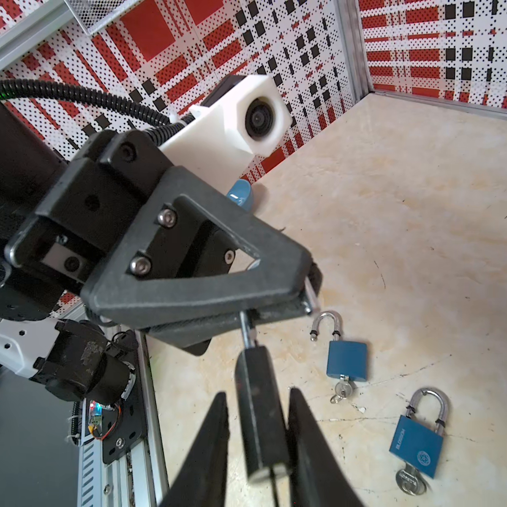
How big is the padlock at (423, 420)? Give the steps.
Actual size ~ 7.2 cm
Edges: (411, 465), (433, 388)
Size in the image = sqrt((433 - 411)**2 + (465 - 388)**2) = 80 px
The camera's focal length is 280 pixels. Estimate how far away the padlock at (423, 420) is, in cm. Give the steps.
Depth = focal length * actual size / size in the image = 280 * 7.2 / 80 = 25.2 cm
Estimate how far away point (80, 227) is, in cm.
11.1
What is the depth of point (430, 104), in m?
0.578
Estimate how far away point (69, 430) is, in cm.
46.7
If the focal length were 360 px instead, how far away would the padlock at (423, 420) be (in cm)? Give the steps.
Depth = focal length * actual size / size in the image = 360 * 7.2 / 80 = 32.4 cm
